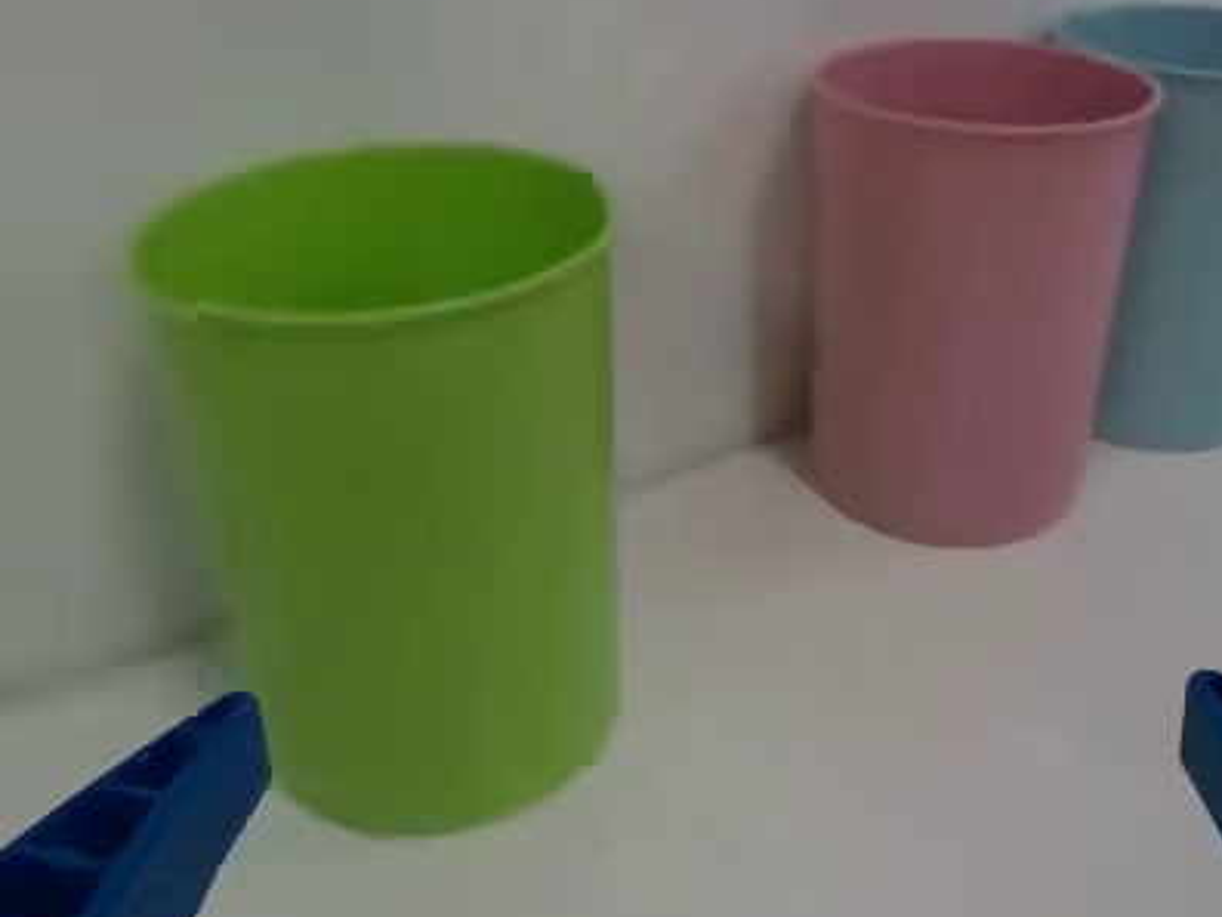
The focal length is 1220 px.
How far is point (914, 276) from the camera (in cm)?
55.5
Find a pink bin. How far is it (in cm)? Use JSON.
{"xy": [976, 285], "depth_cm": 54.9}
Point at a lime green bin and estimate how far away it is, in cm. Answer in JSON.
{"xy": [393, 483], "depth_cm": 37.7}
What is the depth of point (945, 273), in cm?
54.9
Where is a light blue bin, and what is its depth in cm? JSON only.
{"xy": [1214, 217], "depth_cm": 62.4}
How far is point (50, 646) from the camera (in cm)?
50.9
